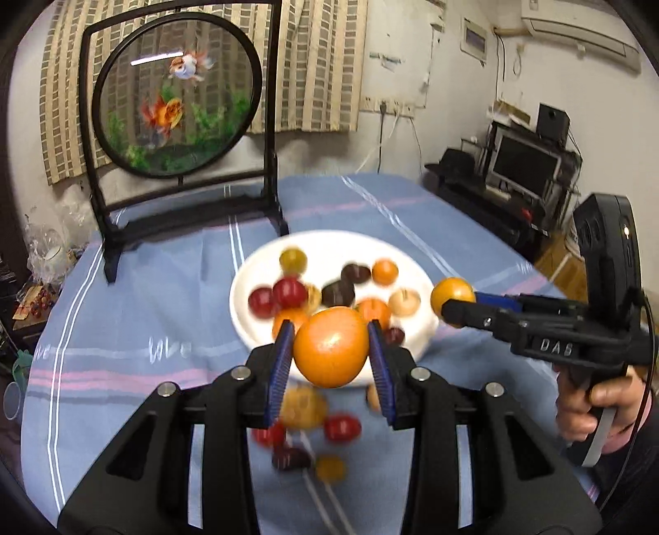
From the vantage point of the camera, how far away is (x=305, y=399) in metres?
0.20

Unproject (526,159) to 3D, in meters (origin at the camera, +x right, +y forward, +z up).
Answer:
(1.143, 1.045, 0.584)

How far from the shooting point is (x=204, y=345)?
25.5 cm

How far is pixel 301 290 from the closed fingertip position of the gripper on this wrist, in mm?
130

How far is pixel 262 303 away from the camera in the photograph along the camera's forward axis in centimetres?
27.0

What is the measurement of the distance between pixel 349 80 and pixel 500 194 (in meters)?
0.87

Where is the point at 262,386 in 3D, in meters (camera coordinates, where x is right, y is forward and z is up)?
(-0.021, 0.072, -0.040)

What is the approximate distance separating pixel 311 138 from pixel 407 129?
21.29 inches

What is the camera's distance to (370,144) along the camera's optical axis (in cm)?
116.8

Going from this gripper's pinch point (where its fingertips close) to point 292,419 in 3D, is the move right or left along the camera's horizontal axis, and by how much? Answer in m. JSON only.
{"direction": "left", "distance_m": 0.031}

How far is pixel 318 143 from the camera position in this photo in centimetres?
108.1

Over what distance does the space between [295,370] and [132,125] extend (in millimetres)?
435

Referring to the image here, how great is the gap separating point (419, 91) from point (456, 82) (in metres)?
0.31

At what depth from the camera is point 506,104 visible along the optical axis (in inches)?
37.43

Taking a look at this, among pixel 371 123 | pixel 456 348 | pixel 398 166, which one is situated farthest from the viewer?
pixel 398 166

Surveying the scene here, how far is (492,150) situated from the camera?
4.062 ft

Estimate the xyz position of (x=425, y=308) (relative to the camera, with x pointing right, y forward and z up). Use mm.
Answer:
(121, 300, -61)

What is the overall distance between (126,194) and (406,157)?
142.9cm

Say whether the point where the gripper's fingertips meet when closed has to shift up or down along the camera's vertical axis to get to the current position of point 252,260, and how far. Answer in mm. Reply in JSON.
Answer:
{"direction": "up", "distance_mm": 35}

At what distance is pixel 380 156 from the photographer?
117.9 cm

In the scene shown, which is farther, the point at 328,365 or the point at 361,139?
the point at 361,139

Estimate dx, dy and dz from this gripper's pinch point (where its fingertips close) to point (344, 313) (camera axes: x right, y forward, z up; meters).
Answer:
(0.007, -0.016, 0.010)

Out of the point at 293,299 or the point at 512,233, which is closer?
the point at 293,299

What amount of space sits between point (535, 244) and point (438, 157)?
769mm

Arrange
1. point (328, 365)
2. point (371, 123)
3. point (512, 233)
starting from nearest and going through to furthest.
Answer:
point (328, 365) → point (512, 233) → point (371, 123)

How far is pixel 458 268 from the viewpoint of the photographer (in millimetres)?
393

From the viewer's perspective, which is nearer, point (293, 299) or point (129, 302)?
point (293, 299)
